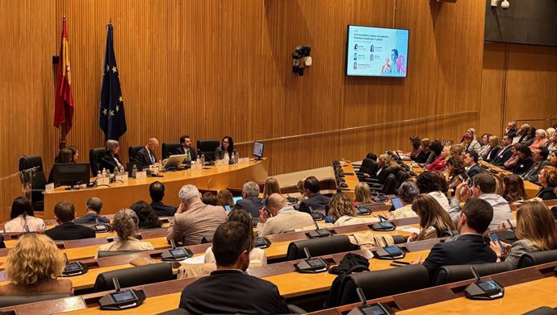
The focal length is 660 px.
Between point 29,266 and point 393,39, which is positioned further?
point 393,39

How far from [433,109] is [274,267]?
1456 centimetres

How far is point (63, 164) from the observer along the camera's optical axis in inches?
342

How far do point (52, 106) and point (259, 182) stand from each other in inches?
158

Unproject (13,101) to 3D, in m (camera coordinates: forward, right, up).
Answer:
(9.21, -3.72, 0.79)

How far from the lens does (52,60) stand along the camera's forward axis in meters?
10.7

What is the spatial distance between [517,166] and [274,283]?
29.6 feet

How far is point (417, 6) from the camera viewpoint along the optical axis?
1712 cm

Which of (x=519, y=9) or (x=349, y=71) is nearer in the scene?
(x=349, y=71)

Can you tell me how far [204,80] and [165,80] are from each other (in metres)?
0.94

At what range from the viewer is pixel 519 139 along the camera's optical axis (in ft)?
49.1

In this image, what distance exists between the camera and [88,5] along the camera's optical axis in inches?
441

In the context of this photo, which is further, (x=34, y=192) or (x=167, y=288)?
(x=34, y=192)

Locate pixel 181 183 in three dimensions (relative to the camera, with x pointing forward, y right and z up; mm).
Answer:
(9883, -1462, -388)

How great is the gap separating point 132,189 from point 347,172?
5005mm

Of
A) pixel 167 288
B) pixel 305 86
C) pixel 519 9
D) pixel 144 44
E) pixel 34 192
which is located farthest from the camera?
pixel 519 9

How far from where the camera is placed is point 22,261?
3.47m

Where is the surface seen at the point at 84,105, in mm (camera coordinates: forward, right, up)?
(11320, -3343, 890)

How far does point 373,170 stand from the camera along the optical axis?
41.0 feet

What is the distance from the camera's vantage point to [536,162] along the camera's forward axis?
11.3 metres

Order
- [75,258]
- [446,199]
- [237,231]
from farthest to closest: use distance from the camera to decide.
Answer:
1. [446,199]
2. [75,258]
3. [237,231]

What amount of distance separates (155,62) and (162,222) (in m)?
5.90

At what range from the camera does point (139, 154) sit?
36.8ft
